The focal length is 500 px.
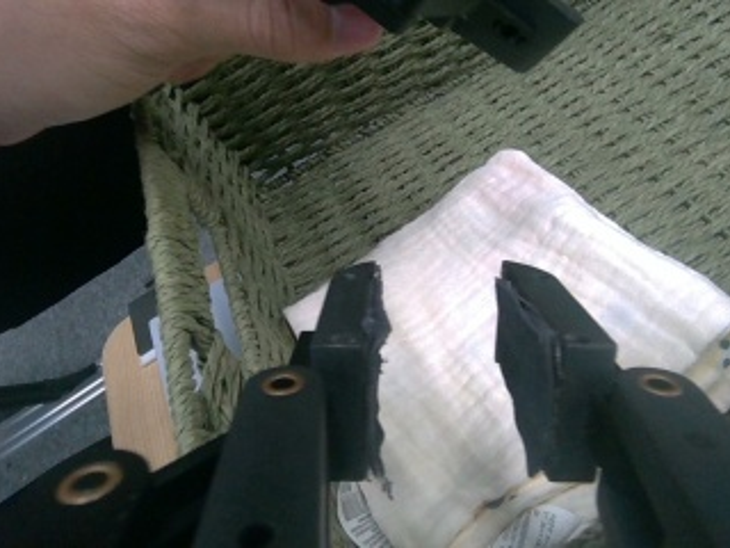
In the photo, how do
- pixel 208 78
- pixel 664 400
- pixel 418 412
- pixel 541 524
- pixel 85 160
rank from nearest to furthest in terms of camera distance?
1. pixel 664 400
2. pixel 541 524
3. pixel 418 412
4. pixel 208 78
5. pixel 85 160

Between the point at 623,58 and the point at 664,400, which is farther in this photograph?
the point at 623,58

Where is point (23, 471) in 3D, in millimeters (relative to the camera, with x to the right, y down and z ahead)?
(-769, 447, 1165)

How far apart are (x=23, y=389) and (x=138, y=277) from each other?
1.167 feet

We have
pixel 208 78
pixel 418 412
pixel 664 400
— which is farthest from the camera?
pixel 208 78

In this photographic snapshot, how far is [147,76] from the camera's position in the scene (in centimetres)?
15.3

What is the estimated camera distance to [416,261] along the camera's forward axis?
22.9 cm

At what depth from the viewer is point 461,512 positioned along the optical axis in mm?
161

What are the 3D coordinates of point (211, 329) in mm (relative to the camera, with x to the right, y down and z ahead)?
(-42, 15, 140)

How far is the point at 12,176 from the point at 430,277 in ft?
3.348

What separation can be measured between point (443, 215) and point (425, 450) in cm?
11.0

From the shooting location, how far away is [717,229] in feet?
0.673

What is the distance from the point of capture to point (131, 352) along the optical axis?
32.4cm

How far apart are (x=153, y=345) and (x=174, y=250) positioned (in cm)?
19.3

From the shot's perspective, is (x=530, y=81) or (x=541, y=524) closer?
(x=541, y=524)

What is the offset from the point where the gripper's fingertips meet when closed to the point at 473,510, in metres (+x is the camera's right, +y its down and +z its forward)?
(0.020, 0.071, 0.048)

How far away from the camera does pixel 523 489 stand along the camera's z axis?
155 millimetres

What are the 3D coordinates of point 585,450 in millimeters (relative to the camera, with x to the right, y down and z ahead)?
(34, 27, 74)

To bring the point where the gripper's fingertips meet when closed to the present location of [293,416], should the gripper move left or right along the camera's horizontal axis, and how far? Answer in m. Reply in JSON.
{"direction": "left", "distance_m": 0.025}

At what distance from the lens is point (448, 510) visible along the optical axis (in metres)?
0.164

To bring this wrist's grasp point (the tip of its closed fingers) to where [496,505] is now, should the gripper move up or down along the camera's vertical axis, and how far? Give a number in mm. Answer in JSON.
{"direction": "down", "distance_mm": 68}

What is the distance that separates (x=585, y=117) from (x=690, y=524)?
0.847ft

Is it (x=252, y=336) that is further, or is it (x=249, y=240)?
(x=249, y=240)

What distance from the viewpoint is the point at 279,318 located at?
21.9cm

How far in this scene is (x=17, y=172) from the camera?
95.6 cm

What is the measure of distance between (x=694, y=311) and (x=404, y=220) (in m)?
0.147

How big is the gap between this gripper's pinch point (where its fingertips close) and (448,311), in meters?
0.104
